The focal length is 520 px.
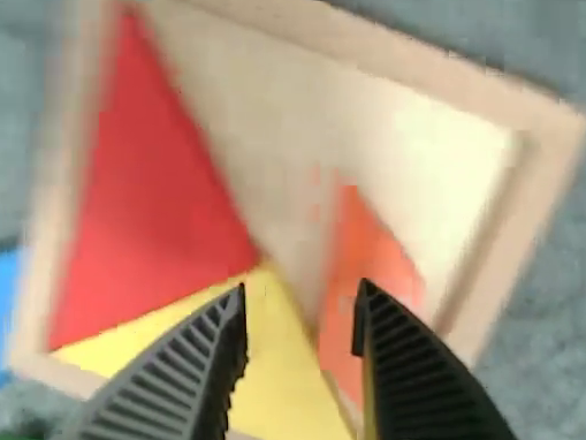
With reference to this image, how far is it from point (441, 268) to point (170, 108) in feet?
0.252

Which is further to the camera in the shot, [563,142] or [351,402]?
[351,402]

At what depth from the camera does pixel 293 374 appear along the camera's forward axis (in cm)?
13.9

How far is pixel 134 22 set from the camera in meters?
0.119

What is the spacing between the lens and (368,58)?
0.119 metres

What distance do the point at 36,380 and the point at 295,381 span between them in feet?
0.252

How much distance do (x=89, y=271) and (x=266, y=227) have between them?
47mm

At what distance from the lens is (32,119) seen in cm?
13.0

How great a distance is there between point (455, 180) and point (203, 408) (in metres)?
0.079

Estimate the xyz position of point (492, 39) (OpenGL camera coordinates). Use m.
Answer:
(0.044, 0.040, -0.119)

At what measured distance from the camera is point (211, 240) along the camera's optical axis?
0.130 metres

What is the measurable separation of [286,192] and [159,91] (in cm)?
3.8

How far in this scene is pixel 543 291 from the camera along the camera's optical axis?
0.444ft

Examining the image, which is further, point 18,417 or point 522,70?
point 18,417

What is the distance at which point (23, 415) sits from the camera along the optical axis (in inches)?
6.14

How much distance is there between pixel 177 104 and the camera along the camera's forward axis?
0.122m

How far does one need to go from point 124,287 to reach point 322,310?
5.2cm

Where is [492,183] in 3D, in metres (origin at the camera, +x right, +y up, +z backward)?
(0.048, 0.009, -0.126)

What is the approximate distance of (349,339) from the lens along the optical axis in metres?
0.136

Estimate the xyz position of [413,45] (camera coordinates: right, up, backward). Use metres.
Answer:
(0.026, 0.037, -0.114)
